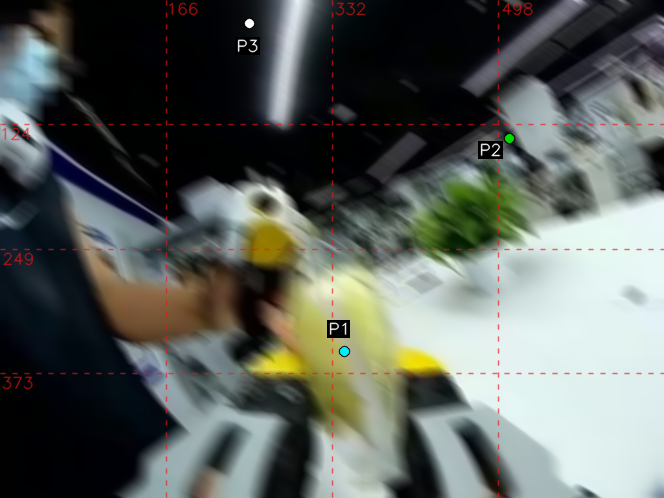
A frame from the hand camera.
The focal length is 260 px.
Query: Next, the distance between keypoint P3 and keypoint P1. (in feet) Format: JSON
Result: {"answer_ft": 7.8}
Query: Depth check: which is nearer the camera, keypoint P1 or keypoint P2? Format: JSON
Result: {"answer": "keypoint P1"}
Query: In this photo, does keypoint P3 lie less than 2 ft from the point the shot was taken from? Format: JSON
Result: {"answer": false}
